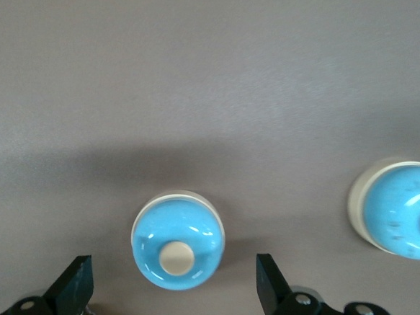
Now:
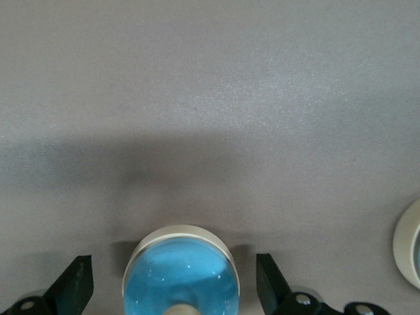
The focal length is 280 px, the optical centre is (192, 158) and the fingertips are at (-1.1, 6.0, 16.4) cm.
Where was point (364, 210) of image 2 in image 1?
[324, 179]
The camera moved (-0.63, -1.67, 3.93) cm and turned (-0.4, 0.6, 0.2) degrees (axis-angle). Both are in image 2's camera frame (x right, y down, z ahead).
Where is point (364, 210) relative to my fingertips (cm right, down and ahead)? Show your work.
Match in image 1: (324, 179)
Lens distortion: small
Corrected for the turn = (324, 179) rotated by (0.4, -0.6, -0.2) degrees = (320, 176)
Shift in x = 320 − 364 = -44 px
Pixels from centre = 320 − 192 = 128 px
Depth = (focal length × move right − pixels from centre × move ahead) / shift = (280 × (-0.63) − 128 × 3.93) / (-44) = (-176.4 − 503.04) / (-44) = -679.44 / (-44) = 15.4 cm
Right of the camera = (x − centre x) × depth / focal length = (364 − 192) × 15.4 / 280 = 9.5 cm
Down from the camera = (y − centre y) × depth / focal length = (210 − 158) × 15.4 / 280 = 2.9 cm
Offset = (right, down, depth) − fingertips = (9.5, 2.9, 15.4) − (-1.1, 6.0, 16.4) = (10.6, -3.1, -1.0) cm
Would the fingertips close on that exact spot? no
